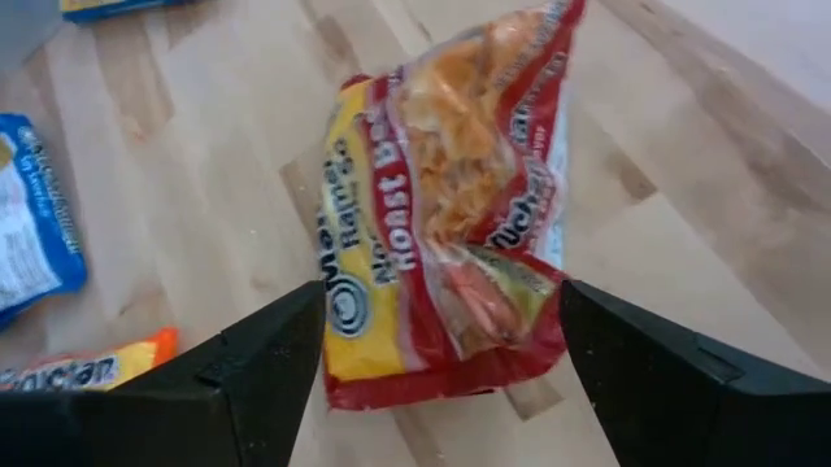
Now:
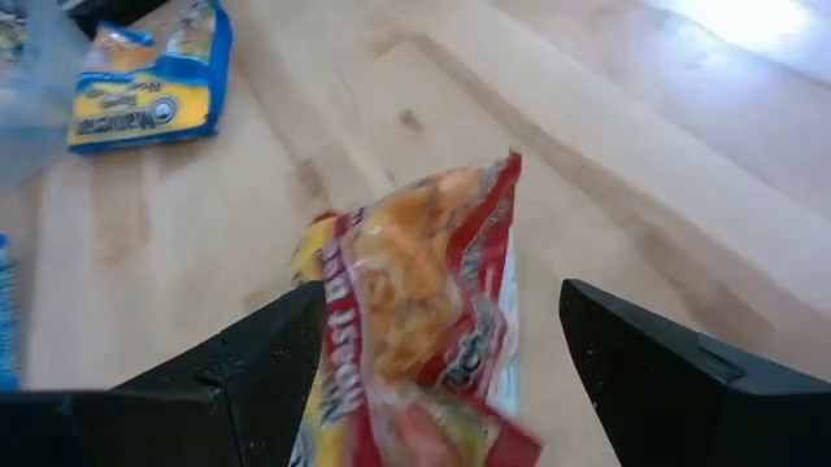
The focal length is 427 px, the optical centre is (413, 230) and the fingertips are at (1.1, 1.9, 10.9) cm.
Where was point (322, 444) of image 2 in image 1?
[380, 299]
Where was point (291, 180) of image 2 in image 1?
[313, 40]
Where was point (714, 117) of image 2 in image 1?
out of view
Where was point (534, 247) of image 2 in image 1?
[585, 104]
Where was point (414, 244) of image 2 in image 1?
[466, 102]
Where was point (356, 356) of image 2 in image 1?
[407, 220]
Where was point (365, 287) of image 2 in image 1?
[415, 150]
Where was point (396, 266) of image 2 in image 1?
[447, 127]
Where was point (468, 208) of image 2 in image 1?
[523, 60]
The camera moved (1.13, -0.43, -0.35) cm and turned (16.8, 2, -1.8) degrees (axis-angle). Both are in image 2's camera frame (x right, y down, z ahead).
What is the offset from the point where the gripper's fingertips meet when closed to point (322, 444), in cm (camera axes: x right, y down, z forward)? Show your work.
Match in image 1: (380, 299)
Lens distortion: small
Without the rotation = (380, 299) rotated by (-16.8, -2, 1.8) degrees = (356, 437)
Disparity in x = 356 − 322 = 34 px
Pixels from centre = 356 − 413 = -57 px
Depth = (focal length × move right − pixels from centre × move ahead) ÷ disparity = (427 × 1.13 − (-57) × (-0.35)) ÷ 34 = (482.51 − 19.95) ÷ 34 = 462.56 ÷ 34 = 13.6 cm
Right of the camera = (x − centre x) × depth ÷ focal length = (322 − 413) × 13.6 ÷ 427 = -2.9 cm
Down from the camera = (y − centre y) × depth ÷ focal length = (444 − 230) × 13.6 ÷ 427 = 6.8 cm
From the fingertips = (right, down, depth) − fingertips = (-2.9, 6.8, 13.6) − (1.1, 1.9, 10.9) = (-4.0, 4.9, 2.7) cm
Between the fingers? no
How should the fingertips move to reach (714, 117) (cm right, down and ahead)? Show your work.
Match in image 1: out of view, so can't triangulate
Depth by eye ≈ 18.8 cm
Right of the camera ≈ 13.5 cm
Down from the camera ≈ -5.1 cm
From the fingertips = (right, down, depth) − fingertips = (13.5, -5.1, 18.8) − (1.1, 1.9, 10.9) = (12.4, -7.0, 7.9) cm
Between the fingers? no
